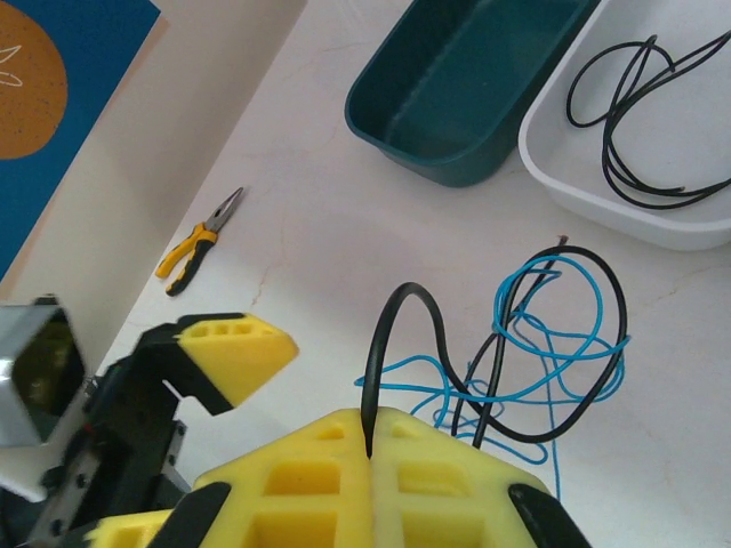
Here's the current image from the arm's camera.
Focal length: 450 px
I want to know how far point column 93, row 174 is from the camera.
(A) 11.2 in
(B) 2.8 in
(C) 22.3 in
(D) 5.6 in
C
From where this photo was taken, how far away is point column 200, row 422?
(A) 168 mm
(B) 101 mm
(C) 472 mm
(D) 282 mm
C
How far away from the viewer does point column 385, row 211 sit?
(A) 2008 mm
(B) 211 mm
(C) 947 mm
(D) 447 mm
D
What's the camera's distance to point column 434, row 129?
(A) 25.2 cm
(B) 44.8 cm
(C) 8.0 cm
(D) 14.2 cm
B
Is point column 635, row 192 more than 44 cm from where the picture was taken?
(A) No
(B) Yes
A
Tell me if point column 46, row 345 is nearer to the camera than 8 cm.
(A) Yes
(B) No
B
